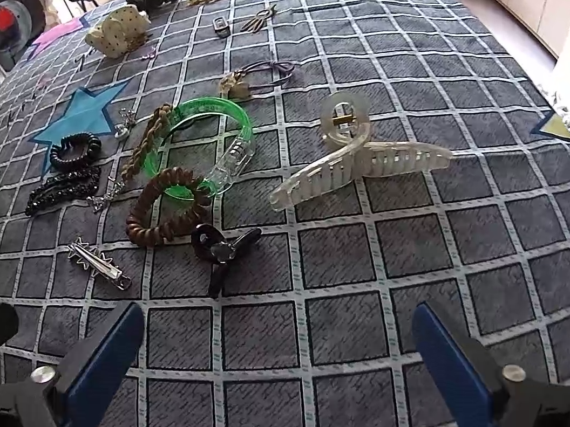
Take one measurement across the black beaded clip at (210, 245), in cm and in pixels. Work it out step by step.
Physical span ≈ 2.6 cm
Endpoints: (192, 232), (232, 261)
Span in the image = √((232 - 192)² + (261 - 232)²) = 49 px
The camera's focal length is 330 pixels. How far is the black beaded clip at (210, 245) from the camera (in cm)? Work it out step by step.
Depth = focal length · physical span / span in the image = 330 · 2.6 / 49 = 17.5 cm
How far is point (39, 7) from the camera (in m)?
1.235
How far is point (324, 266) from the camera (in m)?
0.168
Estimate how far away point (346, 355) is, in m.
0.143
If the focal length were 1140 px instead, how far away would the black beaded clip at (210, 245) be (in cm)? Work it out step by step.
Depth = focal length · physical span / span in the image = 1140 · 2.6 / 49 = 60.5 cm
